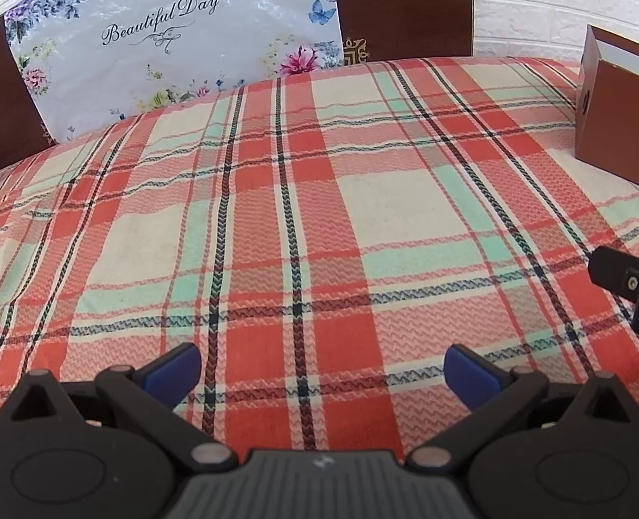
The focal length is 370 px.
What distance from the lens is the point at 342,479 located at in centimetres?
5.4

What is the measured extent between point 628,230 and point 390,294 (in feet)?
0.647

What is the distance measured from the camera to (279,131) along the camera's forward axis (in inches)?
13.32

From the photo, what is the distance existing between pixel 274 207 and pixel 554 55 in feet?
1.904

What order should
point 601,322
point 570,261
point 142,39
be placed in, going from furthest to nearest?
point 142,39
point 570,261
point 601,322

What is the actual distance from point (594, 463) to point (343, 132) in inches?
12.56

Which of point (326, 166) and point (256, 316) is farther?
point (326, 166)

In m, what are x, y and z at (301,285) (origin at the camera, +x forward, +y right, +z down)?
(0.212, -0.010, 0.015)

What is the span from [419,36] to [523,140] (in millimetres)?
245

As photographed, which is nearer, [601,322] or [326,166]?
[601,322]

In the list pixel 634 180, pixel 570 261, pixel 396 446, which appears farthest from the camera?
pixel 634 180

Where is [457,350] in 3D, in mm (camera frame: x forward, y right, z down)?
(124, 49, 32)

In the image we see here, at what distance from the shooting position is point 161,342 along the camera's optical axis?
0.195 metres

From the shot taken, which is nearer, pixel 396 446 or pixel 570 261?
pixel 396 446

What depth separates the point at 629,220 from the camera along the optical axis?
0.706 ft

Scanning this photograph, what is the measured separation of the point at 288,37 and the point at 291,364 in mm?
415

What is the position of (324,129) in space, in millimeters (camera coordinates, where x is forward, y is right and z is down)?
(332, 4, -121)

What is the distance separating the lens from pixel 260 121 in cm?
35.3

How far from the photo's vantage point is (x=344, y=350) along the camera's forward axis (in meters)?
0.181

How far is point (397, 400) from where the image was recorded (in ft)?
0.525

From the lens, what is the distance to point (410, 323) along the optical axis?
0.187 meters

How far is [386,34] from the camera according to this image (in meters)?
0.430

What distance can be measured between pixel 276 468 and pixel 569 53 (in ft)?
2.401
